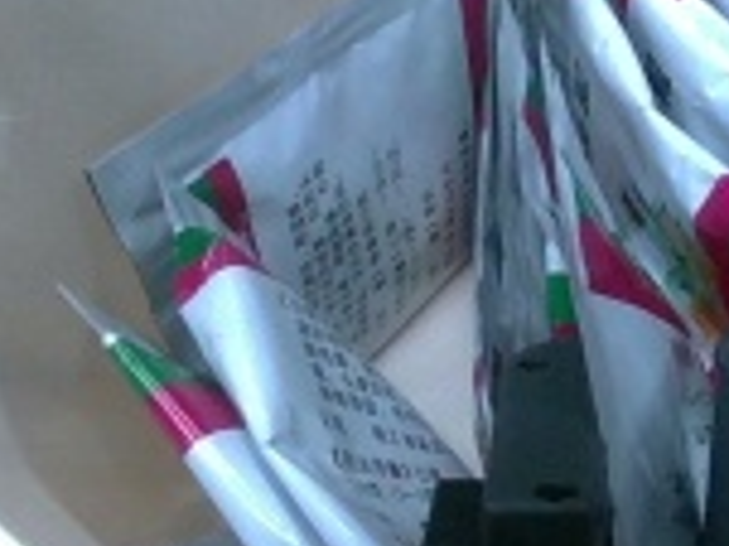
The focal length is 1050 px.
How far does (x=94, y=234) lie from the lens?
124mm

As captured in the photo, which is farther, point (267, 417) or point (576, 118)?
point (576, 118)

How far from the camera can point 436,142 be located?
16.0 centimetres

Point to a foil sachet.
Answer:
(663, 321)

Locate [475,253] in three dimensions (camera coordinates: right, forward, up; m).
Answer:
(0.019, 0.176, 0.003)

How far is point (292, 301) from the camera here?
0.401 feet

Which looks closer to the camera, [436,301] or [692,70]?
[692,70]

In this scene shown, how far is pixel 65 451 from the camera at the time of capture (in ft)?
0.417

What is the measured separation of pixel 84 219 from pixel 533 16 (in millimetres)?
68

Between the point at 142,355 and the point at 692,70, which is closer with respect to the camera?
the point at 142,355

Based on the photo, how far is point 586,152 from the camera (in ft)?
0.423

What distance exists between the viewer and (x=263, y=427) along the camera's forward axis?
10.7cm

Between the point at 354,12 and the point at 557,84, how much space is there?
2.8cm

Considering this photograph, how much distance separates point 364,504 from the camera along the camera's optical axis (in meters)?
0.099

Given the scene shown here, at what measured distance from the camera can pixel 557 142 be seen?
0.130 meters

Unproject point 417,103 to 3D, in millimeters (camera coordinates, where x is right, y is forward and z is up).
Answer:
(8, 154, 24)

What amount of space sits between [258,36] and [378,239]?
41 millimetres
